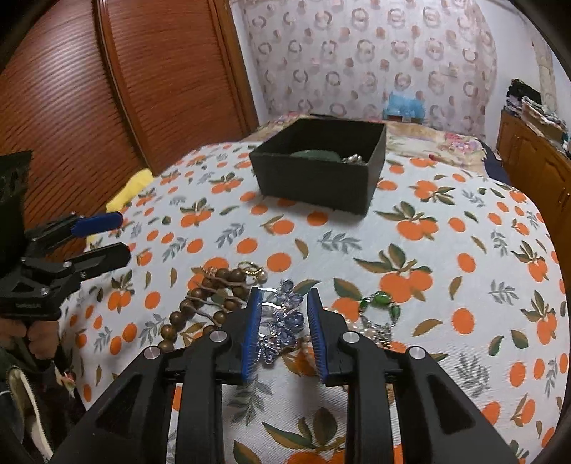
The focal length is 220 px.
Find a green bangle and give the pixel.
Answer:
(314, 154)

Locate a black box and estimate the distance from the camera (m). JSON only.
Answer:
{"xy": [321, 178], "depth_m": 0.200}

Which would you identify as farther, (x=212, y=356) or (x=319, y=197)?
(x=319, y=197)

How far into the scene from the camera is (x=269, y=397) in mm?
113

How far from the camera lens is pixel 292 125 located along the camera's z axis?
0.274m

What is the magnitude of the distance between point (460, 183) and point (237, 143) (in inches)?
15.91

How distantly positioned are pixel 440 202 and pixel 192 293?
0.269 m

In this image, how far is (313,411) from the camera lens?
0.337 ft

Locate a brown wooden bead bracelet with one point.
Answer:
[211, 296]

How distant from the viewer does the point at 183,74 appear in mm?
765

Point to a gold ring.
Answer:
[252, 270]

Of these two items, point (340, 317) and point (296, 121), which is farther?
point (296, 121)

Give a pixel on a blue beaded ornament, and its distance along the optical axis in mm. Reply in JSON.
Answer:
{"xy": [282, 321], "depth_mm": 133}

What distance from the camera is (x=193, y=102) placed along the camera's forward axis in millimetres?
893

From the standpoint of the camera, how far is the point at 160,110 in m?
0.739

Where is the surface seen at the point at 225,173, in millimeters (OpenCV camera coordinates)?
(-94, -107, 330)

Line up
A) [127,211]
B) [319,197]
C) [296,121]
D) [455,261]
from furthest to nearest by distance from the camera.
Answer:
[127,211] → [296,121] → [319,197] → [455,261]

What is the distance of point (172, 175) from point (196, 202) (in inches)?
6.43

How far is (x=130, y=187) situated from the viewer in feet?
1.840

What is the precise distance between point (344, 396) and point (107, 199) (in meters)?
0.981

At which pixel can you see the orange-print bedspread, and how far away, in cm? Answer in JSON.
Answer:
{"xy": [446, 228], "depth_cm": 17.3}

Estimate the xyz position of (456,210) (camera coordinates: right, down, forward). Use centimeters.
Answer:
(18.8, -3.3, 18.5)

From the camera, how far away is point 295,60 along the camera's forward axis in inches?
61.12
